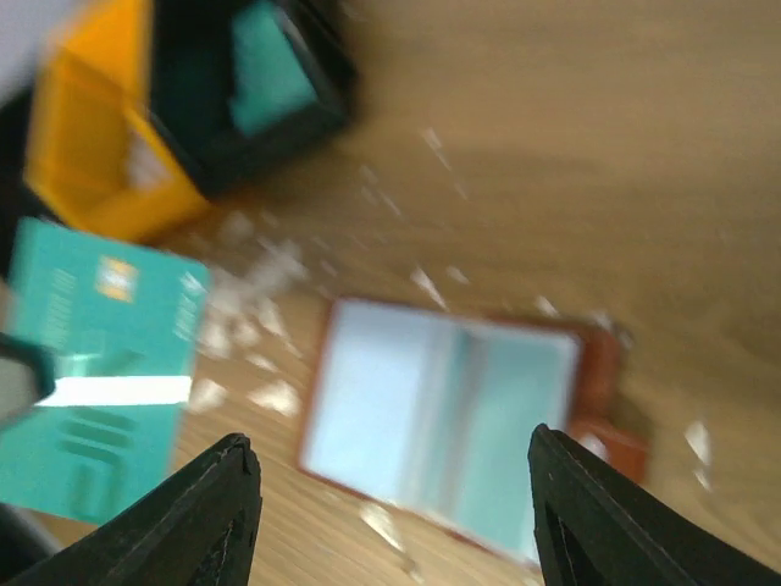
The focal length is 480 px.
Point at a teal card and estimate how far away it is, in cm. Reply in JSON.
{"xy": [115, 308], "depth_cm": 13.6}
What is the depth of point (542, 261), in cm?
22.9
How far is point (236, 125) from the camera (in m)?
0.351
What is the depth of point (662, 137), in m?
0.214
